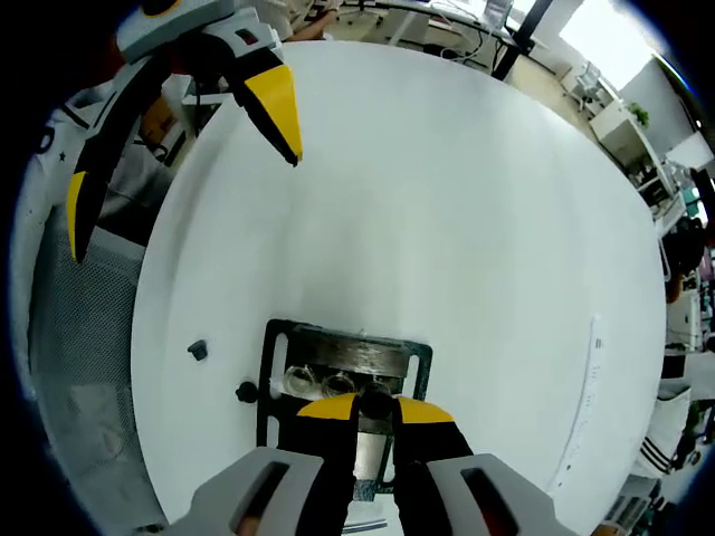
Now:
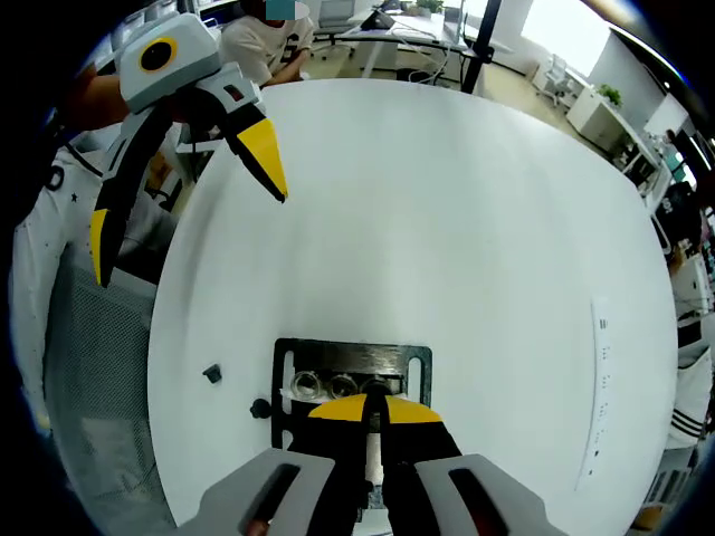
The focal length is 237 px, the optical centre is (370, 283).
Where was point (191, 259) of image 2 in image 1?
[182, 222]
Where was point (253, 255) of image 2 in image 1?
[249, 223]
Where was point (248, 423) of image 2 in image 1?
[233, 407]
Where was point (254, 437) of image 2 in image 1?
[238, 421]
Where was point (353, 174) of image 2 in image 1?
[370, 145]
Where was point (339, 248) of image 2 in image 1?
[345, 225]
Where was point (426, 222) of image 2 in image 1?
[443, 210]
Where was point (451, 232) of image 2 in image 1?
[468, 225]
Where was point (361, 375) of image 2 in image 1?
[359, 375]
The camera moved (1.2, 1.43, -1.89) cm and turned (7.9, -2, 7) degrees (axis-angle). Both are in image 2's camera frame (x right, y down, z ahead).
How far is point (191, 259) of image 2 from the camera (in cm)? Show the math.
Match in image 1: (182, 222)
Lens distortion: too large to triangulate
Estimated depth ≈ 21.7 cm
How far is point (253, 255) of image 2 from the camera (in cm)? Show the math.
Match in image 1: (249, 223)
Lens distortion: too large to triangulate
Estimated depth ≈ 22.1 cm
